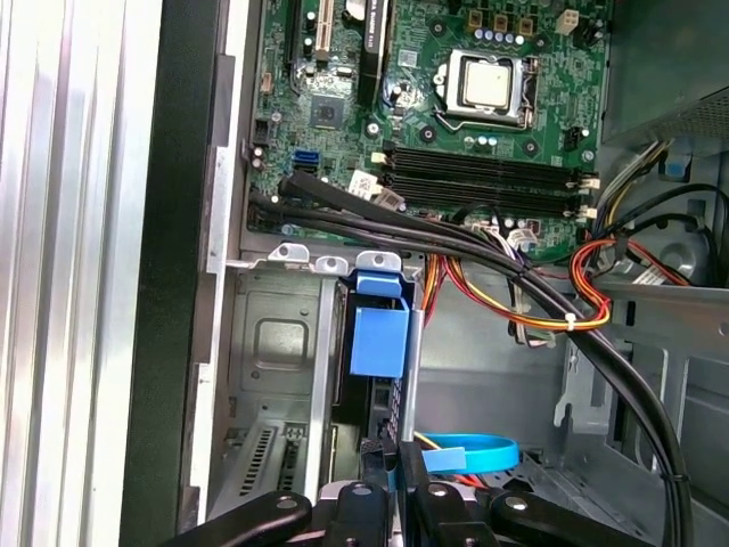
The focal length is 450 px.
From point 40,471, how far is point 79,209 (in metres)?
0.188

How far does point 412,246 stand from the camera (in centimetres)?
24.4

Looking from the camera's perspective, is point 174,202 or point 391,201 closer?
point 174,202

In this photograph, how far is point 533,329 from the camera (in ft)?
0.998

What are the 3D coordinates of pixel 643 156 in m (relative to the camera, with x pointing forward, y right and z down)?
(0.317, 0.197, -0.087)

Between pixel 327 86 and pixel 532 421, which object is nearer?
pixel 327 86

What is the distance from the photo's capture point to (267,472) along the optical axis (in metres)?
0.242

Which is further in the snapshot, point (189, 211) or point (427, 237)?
point (427, 237)

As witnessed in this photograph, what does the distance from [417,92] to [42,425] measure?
35.3cm

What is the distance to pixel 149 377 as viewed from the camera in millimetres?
150

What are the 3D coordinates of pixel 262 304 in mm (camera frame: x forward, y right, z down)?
(320, -73, 18)

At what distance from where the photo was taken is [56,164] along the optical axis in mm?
310

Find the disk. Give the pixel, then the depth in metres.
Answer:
[378, 340], 0.173 metres

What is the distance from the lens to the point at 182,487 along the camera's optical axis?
155 mm

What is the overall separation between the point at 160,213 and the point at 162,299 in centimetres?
2.8

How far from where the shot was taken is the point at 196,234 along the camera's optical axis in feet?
0.494

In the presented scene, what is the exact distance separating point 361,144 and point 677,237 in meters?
0.251

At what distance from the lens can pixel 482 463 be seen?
17.3cm
